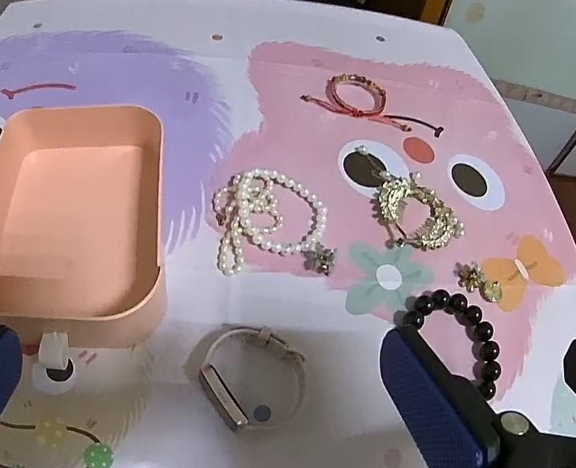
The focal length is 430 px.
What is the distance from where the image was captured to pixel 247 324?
0.902ft

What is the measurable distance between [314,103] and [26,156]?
0.890 ft

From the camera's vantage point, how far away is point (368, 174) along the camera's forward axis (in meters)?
0.37

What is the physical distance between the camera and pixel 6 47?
391 millimetres

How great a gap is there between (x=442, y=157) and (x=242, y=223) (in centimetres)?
21.9

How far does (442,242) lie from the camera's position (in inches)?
13.40

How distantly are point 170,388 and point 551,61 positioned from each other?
1296mm

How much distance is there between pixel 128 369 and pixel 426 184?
0.29 m

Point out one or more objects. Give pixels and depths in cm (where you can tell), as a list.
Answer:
- pearl strand (265,217)
- watch (252,385): 25.4 cm

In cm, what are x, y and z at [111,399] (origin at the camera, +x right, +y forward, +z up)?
(-10.1, 22.9, -10.1)

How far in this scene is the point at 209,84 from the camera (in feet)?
1.31

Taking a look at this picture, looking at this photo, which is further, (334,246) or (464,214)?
(464,214)

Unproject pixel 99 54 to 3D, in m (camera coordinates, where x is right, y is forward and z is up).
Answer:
(-0.196, 0.402, 0.195)

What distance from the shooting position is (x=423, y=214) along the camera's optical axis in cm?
35.6

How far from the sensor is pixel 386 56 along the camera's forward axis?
0.49 metres

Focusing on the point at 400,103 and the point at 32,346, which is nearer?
the point at 32,346

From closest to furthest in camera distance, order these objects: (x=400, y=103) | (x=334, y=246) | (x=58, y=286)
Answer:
(x=58, y=286)
(x=334, y=246)
(x=400, y=103)

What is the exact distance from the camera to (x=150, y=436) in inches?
8.74
